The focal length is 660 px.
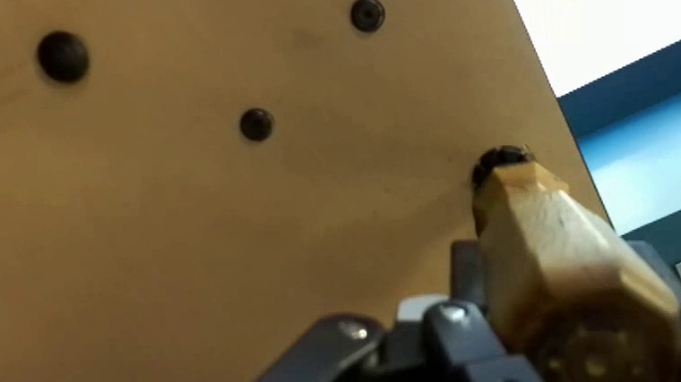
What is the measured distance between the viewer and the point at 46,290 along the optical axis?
1.046 feet

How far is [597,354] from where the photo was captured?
0.358 feet

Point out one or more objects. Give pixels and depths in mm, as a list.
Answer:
- handle (566,245): 128 mm
- tan side panel (209,245): 303 mm

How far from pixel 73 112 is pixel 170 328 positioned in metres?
0.105

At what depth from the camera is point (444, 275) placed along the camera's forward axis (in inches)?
11.41

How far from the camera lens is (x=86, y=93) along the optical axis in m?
0.295

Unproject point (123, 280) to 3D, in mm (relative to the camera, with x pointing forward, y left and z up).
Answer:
(313, 97, -41)

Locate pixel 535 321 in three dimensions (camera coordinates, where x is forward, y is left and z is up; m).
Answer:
(0.111, -0.034, -0.023)

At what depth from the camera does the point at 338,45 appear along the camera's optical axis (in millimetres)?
275

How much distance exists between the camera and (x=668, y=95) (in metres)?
3.283

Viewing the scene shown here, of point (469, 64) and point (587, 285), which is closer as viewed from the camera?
point (587, 285)

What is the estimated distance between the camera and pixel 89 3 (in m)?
0.287

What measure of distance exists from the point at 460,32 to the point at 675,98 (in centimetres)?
338.4

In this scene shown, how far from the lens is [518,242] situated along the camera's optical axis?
139 mm

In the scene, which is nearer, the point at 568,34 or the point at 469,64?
the point at 469,64

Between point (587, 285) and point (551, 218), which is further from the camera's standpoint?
point (551, 218)

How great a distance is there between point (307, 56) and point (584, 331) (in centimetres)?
19.5

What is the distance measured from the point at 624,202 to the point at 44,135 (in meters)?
2.193
